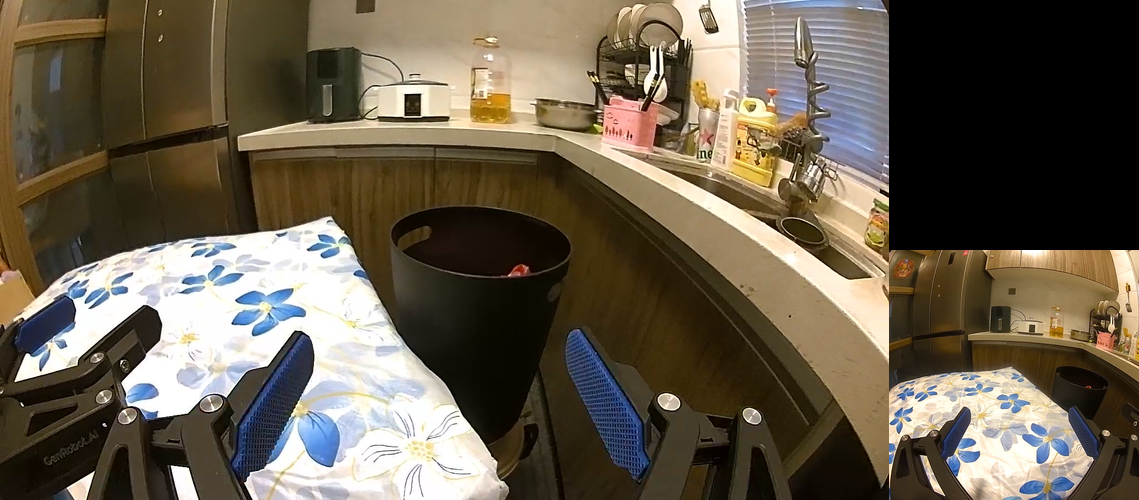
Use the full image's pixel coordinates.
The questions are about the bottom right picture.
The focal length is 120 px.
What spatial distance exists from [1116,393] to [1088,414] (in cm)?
27.3

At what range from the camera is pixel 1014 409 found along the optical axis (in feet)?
1.069

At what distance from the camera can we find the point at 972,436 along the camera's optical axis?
23.0 cm

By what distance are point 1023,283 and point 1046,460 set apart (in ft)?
5.441

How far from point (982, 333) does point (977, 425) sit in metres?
1.070

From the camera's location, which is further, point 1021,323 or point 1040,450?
point 1021,323

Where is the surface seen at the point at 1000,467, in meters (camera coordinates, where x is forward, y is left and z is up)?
(0.172, 0.028, -0.172)

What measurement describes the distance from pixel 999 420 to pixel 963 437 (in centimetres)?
10.3

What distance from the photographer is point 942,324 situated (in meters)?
0.809

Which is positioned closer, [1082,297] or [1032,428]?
[1032,428]

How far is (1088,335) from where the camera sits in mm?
1093

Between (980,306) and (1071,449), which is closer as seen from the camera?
(1071,449)

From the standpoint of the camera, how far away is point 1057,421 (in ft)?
0.909

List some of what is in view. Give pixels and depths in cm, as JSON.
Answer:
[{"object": "tall fridge", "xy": [943, 307], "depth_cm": 75.0}, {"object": "black trash bin", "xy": [1078, 392], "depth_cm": 32.0}]

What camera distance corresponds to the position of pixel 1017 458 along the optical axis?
0.631 feet

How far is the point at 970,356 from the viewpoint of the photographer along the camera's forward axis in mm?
1048

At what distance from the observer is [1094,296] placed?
1068mm

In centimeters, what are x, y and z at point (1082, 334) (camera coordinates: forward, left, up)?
(110.2, -75.2, 45.1)
